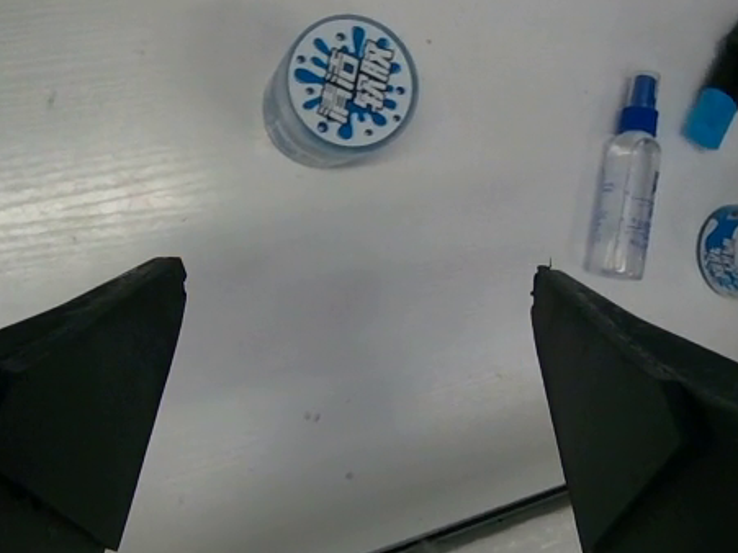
What forward distance along the gripper's pointing direction separates the fingertips from the blue cap at (639, 116)?
1. 21.1 centimeters
2. 5.6 centimeters
3. 41.1 centimeters
4. 10.8 centimeters
1
distance left right from fingers to the blue cap at (639, 116)?
1. 16.3 centimeters left
2. 16.3 centimeters right
2
